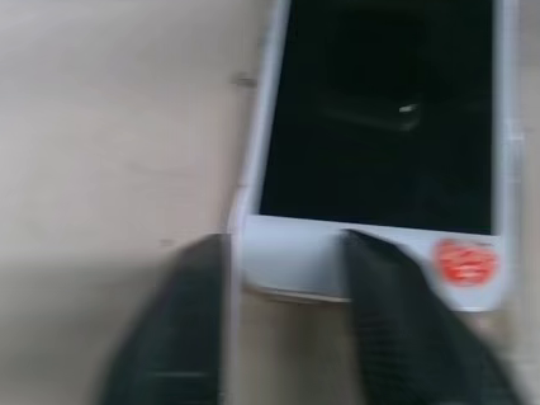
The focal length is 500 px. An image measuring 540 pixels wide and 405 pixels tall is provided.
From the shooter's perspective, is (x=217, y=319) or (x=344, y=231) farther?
(x=344, y=231)

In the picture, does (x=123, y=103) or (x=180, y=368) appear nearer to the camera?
(x=180, y=368)

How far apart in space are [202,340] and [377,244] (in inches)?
1.47

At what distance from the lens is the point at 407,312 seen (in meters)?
0.070

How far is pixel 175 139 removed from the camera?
0.415 ft

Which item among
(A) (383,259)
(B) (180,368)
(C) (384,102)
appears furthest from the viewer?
(C) (384,102)

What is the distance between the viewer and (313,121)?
110 mm

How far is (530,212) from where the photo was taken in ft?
0.360

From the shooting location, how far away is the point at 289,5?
128mm

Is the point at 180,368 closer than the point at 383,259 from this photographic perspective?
Yes

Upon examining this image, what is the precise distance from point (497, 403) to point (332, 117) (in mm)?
68

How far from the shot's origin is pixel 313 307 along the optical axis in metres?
0.105

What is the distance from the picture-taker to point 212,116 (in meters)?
0.129

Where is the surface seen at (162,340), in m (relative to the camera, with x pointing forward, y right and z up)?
(0.064, -0.014, -0.018)

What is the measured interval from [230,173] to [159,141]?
0.068 ft

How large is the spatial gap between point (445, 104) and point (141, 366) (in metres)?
0.083

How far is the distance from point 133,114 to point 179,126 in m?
0.013

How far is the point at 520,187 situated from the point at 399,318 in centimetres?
5.7

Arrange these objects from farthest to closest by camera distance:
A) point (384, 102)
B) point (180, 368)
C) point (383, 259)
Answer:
point (384, 102), point (383, 259), point (180, 368)

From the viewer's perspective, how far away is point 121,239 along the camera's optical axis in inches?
4.52

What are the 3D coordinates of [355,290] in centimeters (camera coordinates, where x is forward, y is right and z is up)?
(8.1, 1.4, -1.4)

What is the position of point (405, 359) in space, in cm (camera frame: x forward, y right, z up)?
(6.4, 1.7, -2.0)

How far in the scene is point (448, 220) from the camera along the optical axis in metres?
0.104
